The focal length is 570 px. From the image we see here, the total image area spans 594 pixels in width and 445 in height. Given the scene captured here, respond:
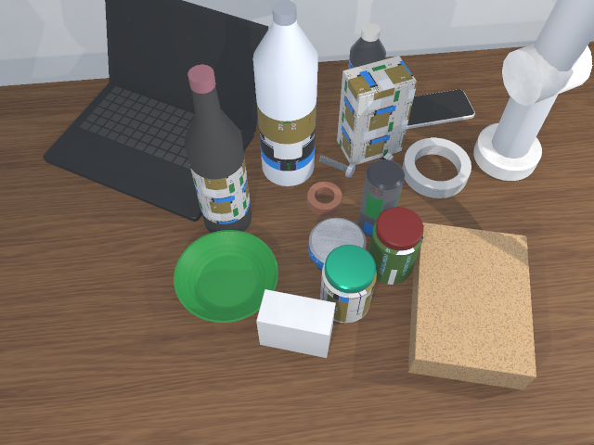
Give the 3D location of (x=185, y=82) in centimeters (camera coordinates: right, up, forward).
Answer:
(-19.4, 24.3, 99.9)

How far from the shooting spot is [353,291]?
0.733m

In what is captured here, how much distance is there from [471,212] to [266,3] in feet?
2.041

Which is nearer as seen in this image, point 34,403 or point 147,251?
point 34,403

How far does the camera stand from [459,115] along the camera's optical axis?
102.2 centimetres

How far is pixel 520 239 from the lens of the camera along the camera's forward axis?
2.713 ft

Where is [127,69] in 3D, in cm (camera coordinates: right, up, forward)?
(-30.5, 27.5, 103.4)

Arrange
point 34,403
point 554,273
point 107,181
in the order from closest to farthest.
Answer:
point 34,403
point 554,273
point 107,181

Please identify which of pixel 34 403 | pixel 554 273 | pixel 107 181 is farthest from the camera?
pixel 107 181

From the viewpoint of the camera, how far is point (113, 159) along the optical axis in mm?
963

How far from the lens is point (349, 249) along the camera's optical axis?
757mm

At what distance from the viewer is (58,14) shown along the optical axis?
3.816 feet

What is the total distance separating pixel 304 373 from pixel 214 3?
79.0 cm

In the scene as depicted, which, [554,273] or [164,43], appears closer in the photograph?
[554,273]

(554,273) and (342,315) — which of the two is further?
(554,273)

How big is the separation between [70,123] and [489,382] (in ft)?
2.655

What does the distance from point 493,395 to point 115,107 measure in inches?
30.58

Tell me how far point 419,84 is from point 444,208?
0.280m

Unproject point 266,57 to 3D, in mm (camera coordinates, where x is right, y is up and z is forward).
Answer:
(-39, 214, 747)

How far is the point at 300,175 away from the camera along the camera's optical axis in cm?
93.2

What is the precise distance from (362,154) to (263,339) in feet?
1.175

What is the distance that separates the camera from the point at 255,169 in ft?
3.174

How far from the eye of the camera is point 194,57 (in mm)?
964
